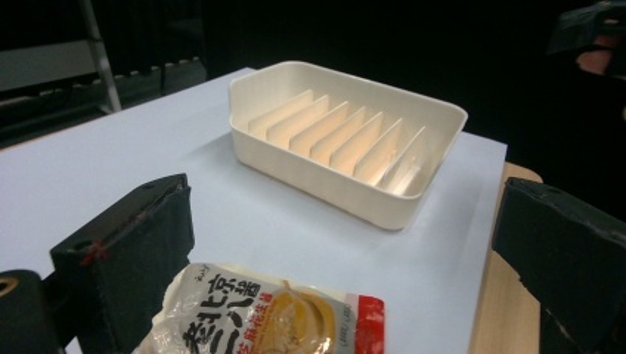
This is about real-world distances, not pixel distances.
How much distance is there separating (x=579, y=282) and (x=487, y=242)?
275 mm

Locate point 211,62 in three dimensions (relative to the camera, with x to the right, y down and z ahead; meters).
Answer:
(-0.485, -0.556, 1.553)

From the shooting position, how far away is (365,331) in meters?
0.218

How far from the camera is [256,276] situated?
24.3cm

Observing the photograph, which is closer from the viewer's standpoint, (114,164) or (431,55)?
(114,164)

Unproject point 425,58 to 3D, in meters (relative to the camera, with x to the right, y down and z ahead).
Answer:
(0.278, -0.287, 0.772)

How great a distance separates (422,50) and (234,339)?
0.774 m

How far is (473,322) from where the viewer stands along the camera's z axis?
0.240m

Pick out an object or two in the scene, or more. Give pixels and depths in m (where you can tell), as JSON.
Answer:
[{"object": "tray", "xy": [347, 136]}, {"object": "packet", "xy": [273, 316], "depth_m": 0.208}]

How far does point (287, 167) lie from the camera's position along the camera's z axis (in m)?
0.328

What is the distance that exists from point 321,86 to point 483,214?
9.66 inches

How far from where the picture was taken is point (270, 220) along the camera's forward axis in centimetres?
30.7

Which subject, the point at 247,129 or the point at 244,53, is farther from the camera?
the point at 244,53

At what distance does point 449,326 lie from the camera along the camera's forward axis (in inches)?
9.25

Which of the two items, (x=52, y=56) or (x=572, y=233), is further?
(x=52, y=56)

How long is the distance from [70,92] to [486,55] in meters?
2.265

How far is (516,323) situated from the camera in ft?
0.868

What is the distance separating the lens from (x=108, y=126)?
42.4 cm
